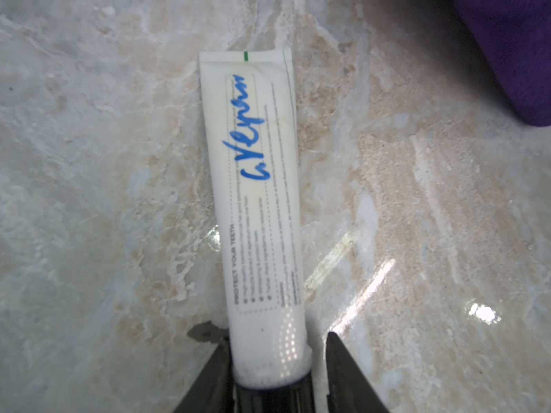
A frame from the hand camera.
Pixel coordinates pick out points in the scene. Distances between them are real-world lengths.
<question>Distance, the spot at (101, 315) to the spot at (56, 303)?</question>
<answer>0.018 m.</answer>
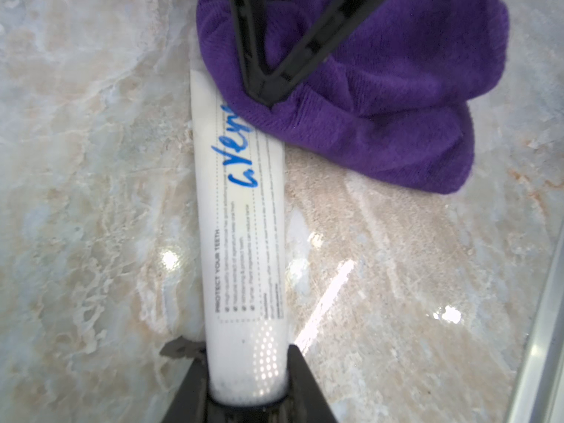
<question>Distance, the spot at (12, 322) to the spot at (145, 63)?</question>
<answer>0.117 m.</answer>
